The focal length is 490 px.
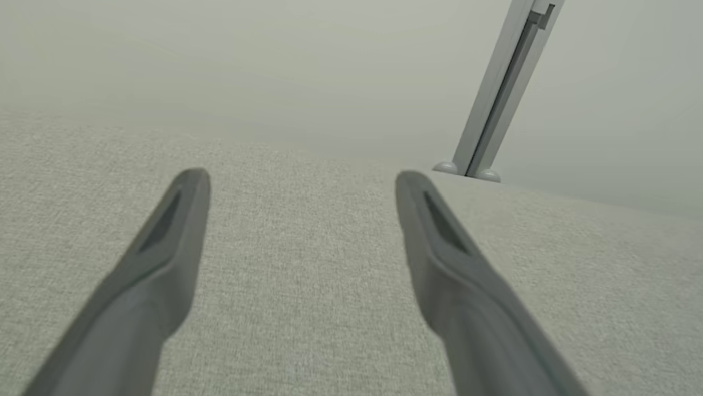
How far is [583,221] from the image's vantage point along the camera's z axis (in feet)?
1.46

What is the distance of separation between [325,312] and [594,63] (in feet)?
2.04

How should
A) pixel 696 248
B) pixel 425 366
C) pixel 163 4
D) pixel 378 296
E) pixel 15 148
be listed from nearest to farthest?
1. pixel 425 366
2. pixel 378 296
3. pixel 15 148
4. pixel 696 248
5. pixel 163 4

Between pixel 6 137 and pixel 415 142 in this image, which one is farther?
pixel 415 142

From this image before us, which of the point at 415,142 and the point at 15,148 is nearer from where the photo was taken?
the point at 15,148

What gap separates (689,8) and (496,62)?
0.27 metres

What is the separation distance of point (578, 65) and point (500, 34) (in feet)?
0.42

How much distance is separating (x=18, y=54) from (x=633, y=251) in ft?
2.66

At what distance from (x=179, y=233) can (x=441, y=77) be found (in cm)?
67.1

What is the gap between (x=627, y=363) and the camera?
0.969 feet

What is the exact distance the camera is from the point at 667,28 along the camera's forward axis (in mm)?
680

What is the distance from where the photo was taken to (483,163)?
79.5 cm

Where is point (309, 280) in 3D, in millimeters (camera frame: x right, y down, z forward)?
(-25, 48, 292)

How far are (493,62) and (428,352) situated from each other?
541 mm

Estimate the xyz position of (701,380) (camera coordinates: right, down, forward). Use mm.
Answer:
(201, 104, 298)

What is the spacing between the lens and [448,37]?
0.68 metres

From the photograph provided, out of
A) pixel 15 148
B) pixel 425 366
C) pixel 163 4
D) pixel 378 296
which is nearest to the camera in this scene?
pixel 425 366

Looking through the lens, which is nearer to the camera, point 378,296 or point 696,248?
point 378,296

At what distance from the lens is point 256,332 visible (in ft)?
0.83

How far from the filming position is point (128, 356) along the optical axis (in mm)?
68

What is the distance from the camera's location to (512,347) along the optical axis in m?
0.07

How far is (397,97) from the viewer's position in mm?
726

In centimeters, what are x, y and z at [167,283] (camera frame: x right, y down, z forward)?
(-3.0, 1.4, 7.9)
